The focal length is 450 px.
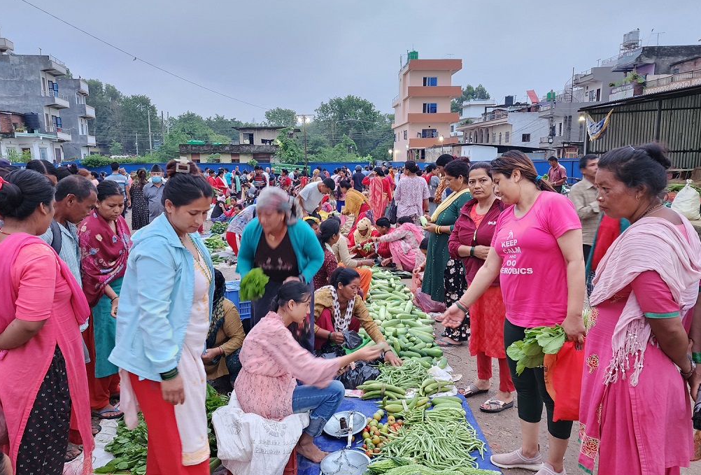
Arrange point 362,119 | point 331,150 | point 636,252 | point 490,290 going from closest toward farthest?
point 636,252, point 490,290, point 331,150, point 362,119

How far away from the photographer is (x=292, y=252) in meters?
3.48

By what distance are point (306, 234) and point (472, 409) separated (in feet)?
7.08

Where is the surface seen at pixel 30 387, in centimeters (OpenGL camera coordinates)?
(-158, -74, -219)

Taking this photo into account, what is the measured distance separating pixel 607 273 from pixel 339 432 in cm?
220

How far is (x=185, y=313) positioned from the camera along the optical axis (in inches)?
92.2

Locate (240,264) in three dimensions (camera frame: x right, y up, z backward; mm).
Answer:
(-891, -213, -3604)

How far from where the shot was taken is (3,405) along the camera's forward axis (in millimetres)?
2164

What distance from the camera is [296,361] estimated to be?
2.80 metres

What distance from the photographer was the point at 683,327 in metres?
2.09

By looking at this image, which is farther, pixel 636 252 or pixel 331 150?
pixel 331 150

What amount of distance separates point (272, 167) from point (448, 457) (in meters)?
30.1

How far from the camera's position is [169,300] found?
89.7 inches

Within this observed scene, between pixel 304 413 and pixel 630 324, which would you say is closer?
pixel 630 324

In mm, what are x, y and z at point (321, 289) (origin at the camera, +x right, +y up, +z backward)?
(-286, -508, -4376)

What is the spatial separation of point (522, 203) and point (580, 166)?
11.5 ft

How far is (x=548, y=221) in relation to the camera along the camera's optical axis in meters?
2.66

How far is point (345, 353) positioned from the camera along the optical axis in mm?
4529

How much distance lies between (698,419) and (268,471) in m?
2.25

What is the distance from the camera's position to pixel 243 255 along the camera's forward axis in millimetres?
3558

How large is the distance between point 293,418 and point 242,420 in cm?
32

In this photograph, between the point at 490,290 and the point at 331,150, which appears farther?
the point at 331,150

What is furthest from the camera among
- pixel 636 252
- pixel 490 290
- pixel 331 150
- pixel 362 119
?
pixel 362 119
